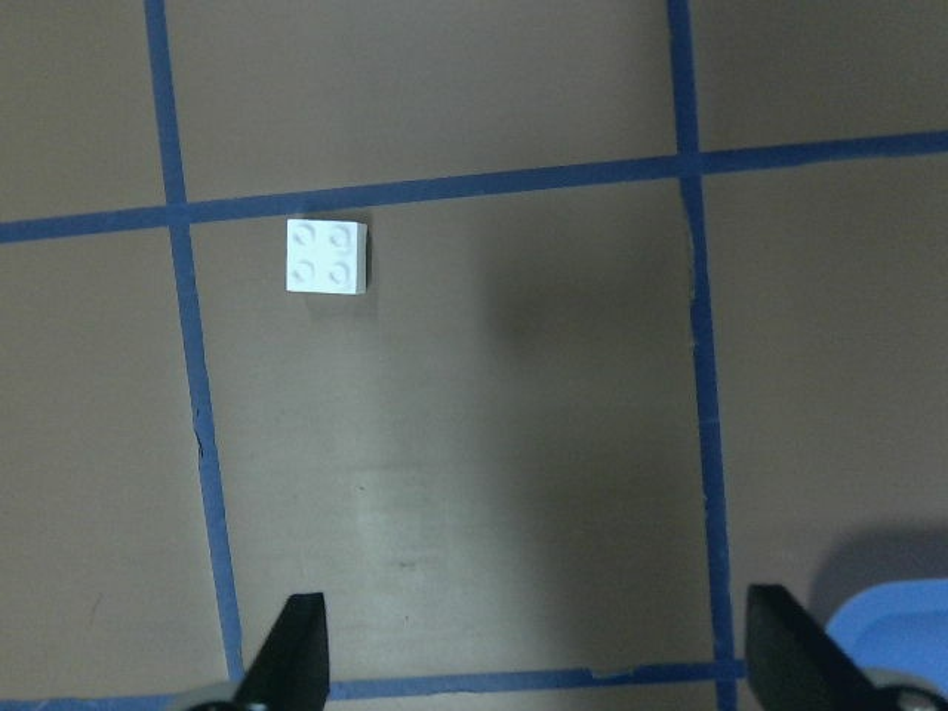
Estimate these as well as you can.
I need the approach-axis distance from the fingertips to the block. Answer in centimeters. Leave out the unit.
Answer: 15.6
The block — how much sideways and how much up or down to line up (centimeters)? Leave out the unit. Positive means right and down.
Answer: (-8.2, -8.9)
